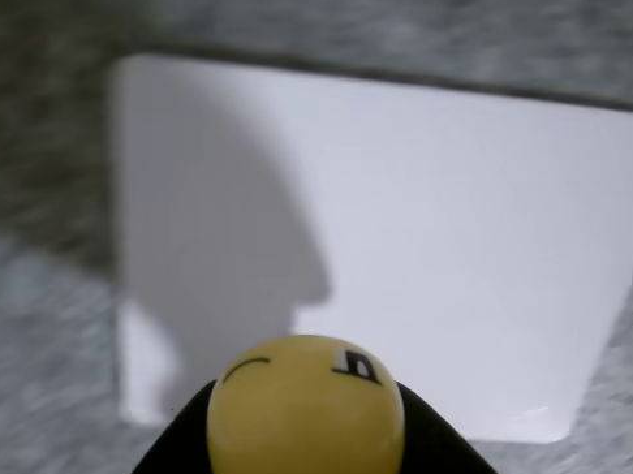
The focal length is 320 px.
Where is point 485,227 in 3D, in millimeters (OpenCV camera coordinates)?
(65, -3, 132)

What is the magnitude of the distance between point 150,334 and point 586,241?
0.179 meters

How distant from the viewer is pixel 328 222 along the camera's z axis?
0.417 feet

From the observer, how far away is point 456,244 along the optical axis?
0.436 ft

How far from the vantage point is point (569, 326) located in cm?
14.4

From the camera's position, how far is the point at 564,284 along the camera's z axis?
0.139m

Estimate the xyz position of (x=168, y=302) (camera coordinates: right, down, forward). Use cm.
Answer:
(-6.1, 2.7, 12.5)

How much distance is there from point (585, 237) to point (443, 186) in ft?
0.202

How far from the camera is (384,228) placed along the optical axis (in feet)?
0.425

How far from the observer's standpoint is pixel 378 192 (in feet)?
0.411

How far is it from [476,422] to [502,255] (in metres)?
0.079

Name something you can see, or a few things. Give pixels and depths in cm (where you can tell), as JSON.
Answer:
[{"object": "white card", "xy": [468, 238], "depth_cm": 13.3}, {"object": "egg sudhi", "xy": [305, 440]}]

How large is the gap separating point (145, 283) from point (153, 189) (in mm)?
38

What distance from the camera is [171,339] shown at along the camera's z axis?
127 millimetres

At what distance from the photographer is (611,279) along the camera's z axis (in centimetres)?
14.0
